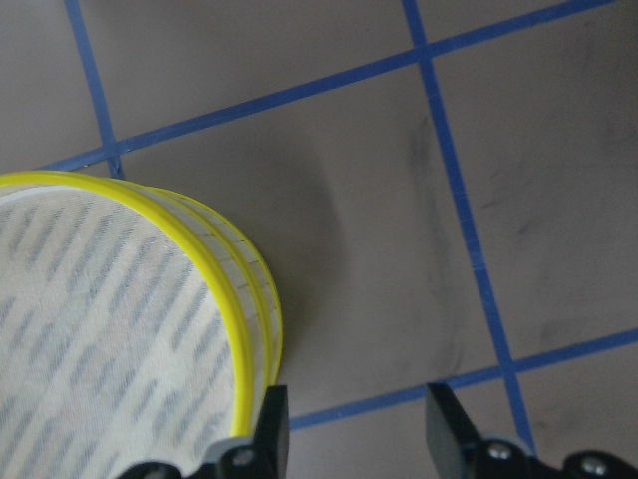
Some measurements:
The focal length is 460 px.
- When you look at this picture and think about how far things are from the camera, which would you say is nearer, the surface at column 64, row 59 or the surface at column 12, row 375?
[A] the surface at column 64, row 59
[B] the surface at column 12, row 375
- [B]
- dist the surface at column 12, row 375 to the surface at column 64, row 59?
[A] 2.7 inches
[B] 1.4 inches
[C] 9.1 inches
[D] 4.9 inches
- [C]
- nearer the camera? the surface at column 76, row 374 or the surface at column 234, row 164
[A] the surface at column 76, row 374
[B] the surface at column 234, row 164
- [A]
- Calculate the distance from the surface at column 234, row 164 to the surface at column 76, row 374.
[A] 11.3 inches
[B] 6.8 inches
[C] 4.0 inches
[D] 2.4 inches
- [B]
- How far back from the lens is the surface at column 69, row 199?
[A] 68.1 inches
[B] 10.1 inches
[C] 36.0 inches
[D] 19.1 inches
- [B]
